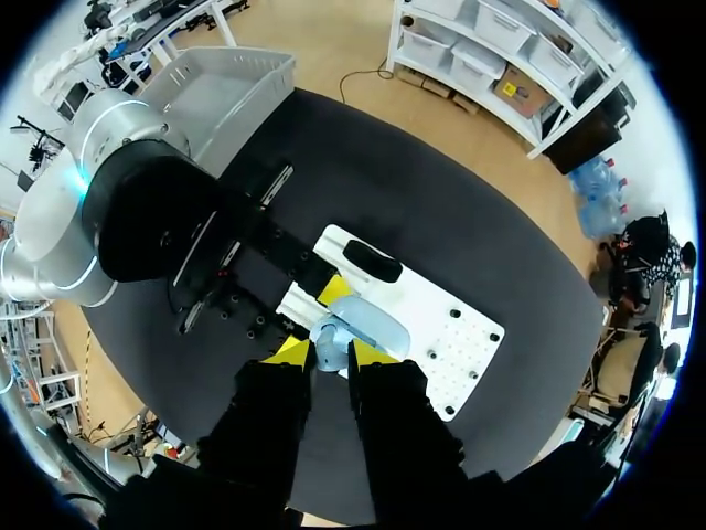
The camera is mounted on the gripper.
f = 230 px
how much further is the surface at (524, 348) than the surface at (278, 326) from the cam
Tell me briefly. That's about 13.8 cm.
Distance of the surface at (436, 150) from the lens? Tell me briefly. It's roughly 31.2 cm from the lens.
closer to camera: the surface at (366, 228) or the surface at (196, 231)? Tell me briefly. The surface at (196, 231).
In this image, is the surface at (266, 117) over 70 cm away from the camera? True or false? False.
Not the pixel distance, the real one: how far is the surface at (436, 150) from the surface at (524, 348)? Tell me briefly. Roughly 34.7 cm in a straight line.
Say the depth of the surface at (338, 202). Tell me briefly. It's 30.3 cm away.
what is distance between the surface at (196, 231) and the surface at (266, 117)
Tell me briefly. approx 29.8 cm
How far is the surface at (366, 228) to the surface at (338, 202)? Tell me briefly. I get 5.1 cm.
